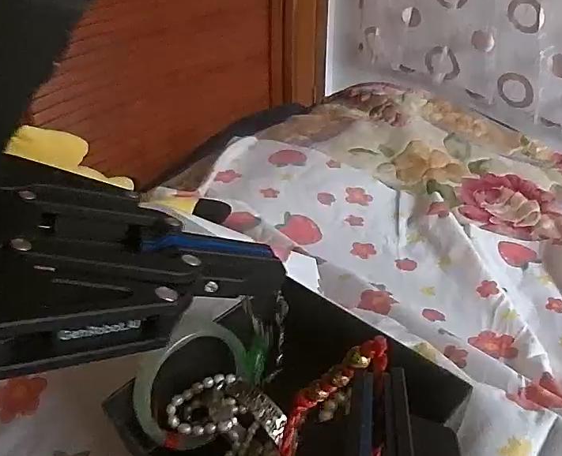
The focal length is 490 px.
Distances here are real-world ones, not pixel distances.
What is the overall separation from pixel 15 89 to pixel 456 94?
205.1 cm

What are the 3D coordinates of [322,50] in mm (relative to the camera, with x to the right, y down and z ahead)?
(167, -836, 2187)

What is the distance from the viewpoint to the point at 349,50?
2159mm

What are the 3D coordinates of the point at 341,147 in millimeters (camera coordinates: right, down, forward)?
(130, -178, 1054)

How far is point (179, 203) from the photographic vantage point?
2.431ft

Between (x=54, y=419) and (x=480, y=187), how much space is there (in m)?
0.921

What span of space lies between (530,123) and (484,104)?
0.686 ft

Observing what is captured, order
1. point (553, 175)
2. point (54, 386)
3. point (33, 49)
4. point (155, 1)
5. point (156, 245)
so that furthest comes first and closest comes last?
1. point (553, 175)
2. point (155, 1)
3. point (54, 386)
4. point (156, 245)
5. point (33, 49)

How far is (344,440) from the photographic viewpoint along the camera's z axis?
9.2cm

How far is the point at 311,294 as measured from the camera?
0.262 m

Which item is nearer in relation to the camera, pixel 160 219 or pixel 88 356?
pixel 88 356

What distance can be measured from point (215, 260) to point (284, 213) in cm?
67.2

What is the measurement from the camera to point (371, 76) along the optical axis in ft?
7.059

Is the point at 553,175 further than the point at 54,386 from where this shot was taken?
Yes

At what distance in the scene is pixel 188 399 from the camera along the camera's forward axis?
24.8 cm

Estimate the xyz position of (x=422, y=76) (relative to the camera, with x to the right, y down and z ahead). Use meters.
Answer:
(0.590, -0.671, 1.980)

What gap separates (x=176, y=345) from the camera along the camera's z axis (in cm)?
22.8

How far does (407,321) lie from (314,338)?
304mm

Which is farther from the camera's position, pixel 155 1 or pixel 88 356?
pixel 155 1

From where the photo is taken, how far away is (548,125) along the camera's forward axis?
1696 mm

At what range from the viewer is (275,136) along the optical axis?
1.100 m

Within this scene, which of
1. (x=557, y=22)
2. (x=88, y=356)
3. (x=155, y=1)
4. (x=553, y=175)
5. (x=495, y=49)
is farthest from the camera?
(x=495, y=49)

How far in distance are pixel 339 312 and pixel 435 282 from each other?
518 millimetres
